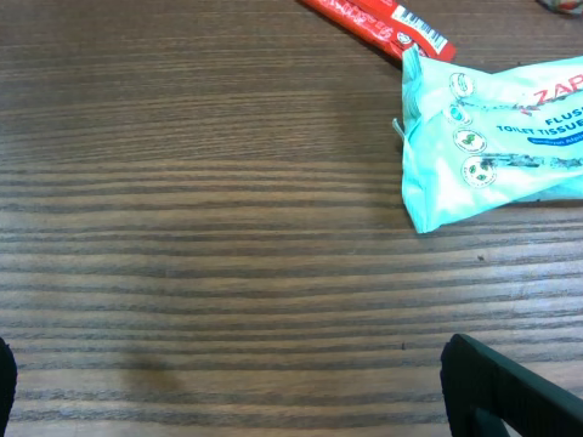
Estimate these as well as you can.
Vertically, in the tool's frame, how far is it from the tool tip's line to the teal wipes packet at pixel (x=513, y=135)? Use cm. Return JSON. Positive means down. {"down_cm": -3.0}
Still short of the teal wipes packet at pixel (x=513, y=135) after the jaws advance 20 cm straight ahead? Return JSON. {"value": false}
